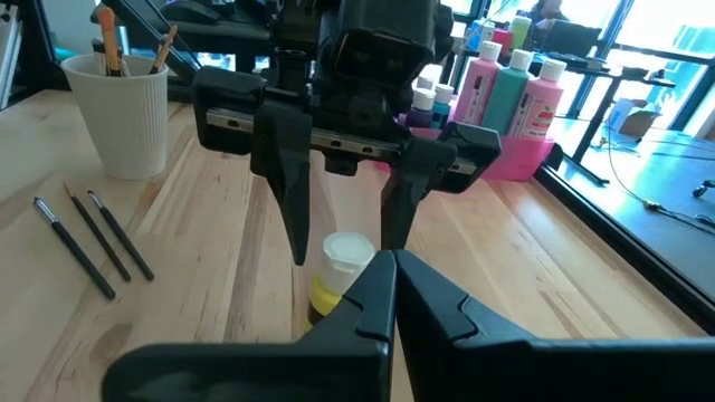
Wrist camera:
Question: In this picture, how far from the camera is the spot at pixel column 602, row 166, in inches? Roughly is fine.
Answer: Approximately 115 in.

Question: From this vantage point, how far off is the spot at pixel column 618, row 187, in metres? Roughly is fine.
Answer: Approximately 2.67 m.

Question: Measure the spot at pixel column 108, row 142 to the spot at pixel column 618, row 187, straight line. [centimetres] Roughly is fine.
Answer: Approximately 315 cm.

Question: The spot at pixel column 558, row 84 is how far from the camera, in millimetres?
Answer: Approximately 464 mm.

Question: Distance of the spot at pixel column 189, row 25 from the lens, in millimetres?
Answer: Approximately 768 mm.

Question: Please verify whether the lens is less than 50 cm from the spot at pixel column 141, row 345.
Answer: Yes.

